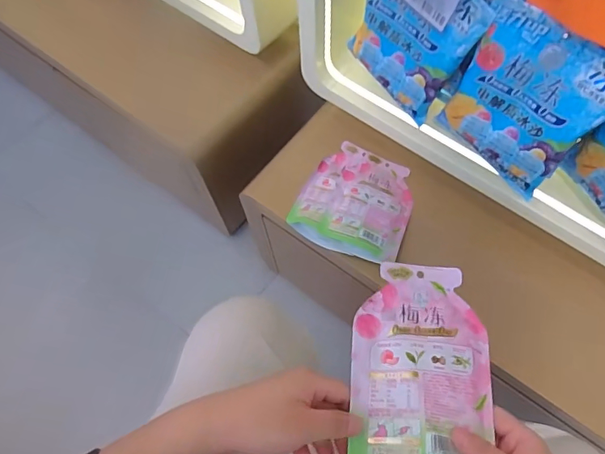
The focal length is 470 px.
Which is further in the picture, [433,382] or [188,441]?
[433,382]

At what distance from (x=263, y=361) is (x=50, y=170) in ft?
4.605

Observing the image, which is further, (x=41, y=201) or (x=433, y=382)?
(x=41, y=201)

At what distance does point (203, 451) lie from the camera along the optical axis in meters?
0.353

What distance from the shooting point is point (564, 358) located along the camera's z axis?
83.2cm

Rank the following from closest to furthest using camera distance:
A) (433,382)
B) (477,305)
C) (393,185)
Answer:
(433,382) → (393,185) → (477,305)

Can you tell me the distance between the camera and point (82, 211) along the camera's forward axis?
5.507 ft

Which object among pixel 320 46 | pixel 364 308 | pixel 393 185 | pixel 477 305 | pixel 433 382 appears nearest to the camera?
pixel 433 382

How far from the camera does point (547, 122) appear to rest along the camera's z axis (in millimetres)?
499

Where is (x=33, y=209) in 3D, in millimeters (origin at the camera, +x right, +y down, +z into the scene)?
(-858, -63, 1629)

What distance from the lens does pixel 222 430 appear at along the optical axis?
1.172 ft

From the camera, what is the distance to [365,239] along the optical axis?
0.711 m

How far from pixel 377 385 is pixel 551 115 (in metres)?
0.349

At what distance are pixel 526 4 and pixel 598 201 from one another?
272 millimetres

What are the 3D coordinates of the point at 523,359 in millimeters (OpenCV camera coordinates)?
(424, 252, 861)

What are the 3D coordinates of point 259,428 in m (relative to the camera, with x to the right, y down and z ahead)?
(-0.030, 0.150, 0.364)

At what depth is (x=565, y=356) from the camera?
829 mm

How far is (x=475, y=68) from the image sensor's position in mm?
517

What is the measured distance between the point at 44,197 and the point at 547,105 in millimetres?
1600

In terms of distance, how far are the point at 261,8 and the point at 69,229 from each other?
1.226 meters

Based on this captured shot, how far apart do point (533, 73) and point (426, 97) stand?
15.7 cm

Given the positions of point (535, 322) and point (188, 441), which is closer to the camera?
point (188, 441)

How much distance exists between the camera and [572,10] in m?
0.409
